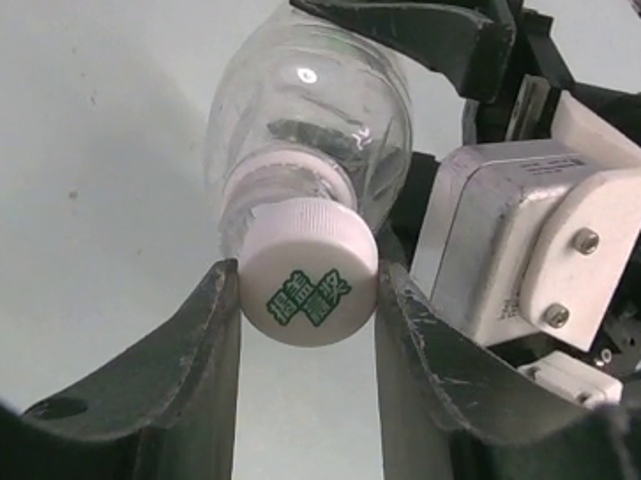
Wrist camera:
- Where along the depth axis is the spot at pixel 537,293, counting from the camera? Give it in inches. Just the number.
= 6
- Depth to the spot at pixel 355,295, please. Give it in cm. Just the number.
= 14
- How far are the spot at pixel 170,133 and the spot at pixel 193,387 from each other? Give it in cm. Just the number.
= 34
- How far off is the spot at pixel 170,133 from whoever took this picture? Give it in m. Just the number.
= 0.40
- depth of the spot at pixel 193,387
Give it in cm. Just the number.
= 8
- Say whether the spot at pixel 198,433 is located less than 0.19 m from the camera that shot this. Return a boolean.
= True
